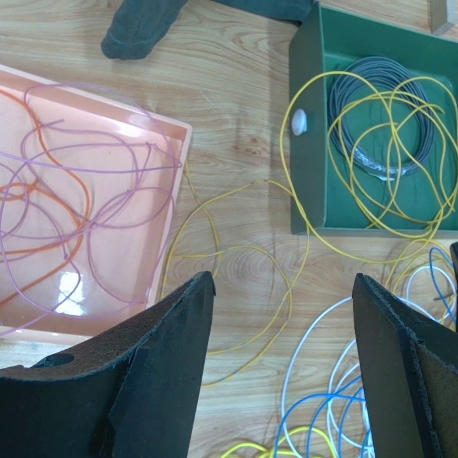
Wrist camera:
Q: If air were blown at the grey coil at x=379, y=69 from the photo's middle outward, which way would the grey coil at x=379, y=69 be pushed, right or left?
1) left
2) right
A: 2) right
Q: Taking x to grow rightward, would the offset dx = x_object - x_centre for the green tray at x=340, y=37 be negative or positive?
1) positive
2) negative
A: 1) positive
